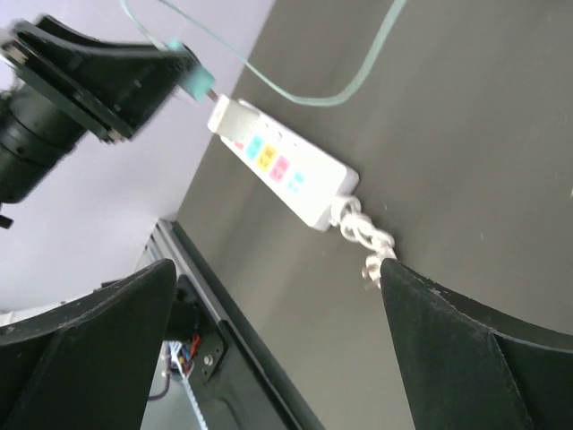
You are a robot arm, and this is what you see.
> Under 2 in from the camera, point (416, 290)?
nope
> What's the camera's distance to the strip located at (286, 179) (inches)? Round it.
That's 18 in.
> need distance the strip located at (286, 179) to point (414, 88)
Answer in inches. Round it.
Around 7 in.
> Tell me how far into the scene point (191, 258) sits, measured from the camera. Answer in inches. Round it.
Looks like 26 in.
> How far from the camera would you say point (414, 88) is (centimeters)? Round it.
The depth is 38 cm.
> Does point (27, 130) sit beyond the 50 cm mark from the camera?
nope
